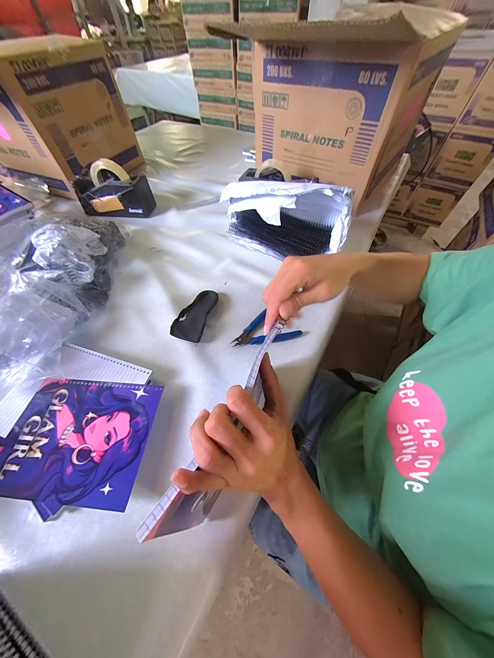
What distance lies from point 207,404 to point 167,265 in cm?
34.2

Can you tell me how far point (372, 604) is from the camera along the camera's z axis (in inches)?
7.26

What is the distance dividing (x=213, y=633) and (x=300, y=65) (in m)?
1.535

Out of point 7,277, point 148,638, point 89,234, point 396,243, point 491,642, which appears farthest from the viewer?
point 396,243

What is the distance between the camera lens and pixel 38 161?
2.035 ft

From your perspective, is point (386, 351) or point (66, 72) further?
point (386, 351)

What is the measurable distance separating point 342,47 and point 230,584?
1442mm

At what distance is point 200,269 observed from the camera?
50.6 centimetres

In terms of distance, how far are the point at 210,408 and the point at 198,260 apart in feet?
1.156

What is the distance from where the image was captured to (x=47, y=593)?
0.756 ft

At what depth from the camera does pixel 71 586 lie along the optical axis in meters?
0.232

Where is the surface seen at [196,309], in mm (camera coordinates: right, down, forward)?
(-97, -38, 412)

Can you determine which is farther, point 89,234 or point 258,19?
point 258,19

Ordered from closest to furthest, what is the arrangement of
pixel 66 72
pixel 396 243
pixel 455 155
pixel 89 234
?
pixel 89 234, pixel 66 72, pixel 455 155, pixel 396 243

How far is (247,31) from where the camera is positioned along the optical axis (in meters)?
1.193

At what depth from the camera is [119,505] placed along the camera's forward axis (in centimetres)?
24.8

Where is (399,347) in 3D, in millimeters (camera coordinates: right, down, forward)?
(697, 84, 994)

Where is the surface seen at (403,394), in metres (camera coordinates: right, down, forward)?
(0.174, 0.073, 0.241)

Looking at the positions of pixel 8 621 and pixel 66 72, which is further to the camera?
pixel 66 72

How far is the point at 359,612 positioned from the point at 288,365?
253 mm

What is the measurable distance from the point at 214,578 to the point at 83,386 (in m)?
0.297

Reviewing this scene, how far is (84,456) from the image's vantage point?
27.8cm

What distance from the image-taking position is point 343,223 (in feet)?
1.466
